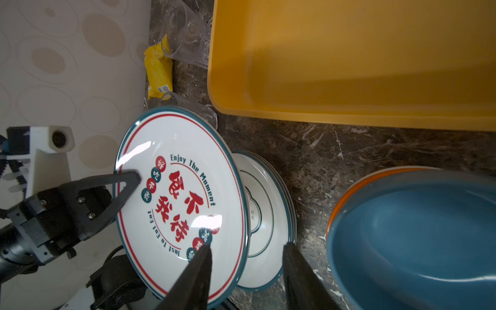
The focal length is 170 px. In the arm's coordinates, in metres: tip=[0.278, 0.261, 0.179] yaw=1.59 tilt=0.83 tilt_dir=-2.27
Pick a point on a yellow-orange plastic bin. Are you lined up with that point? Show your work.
Yellow-orange plastic bin: pixel (383, 62)
Spot straight below the gripper: (329, 199)
Error right in the picture ≈ 0.059 m
Error up in the picture ≈ 0.144 m
Picture right, in the arm's axes = (cos(yaw), sin(yaw)) = (cos(1.59), sin(1.59)) = (-0.019, 1.000)
Picture up, in the arm's axes = (-sin(yaw), cos(yaw)) = (-1.000, -0.019)
Move = error right × picture right + error up × picture up = 0.059 × (-0.019, 1.000) + 0.144 × (-1.000, -0.019) = (-0.145, 0.056) m
Target = tip + move = (0.278, 0.261) + (-0.145, 0.056) = (0.133, 0.317) m
Length of the move = √((-0.145)² + 0.056²) = 0.155 m
Lined up (within 0.02 m)? 0.155 ≥ 0.02, so no
